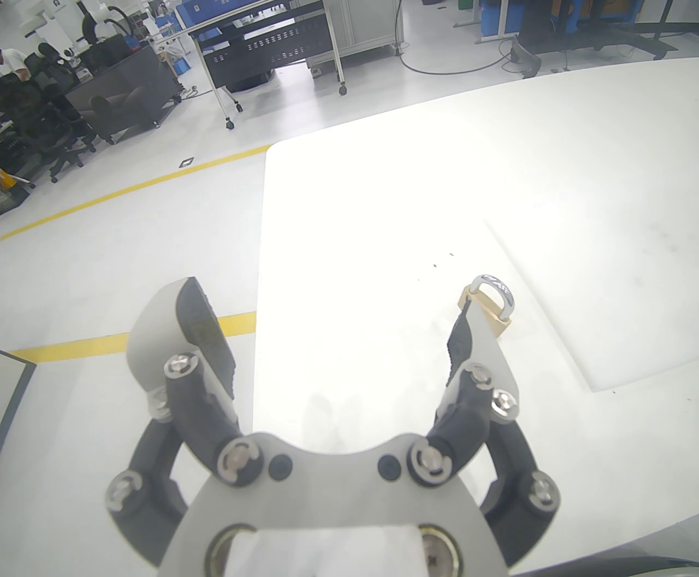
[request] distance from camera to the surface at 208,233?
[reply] Close to 5.2ft.
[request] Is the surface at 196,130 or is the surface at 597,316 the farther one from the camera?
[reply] Farther: the surface at 196,130
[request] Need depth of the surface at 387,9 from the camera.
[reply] Around 7.6ft.
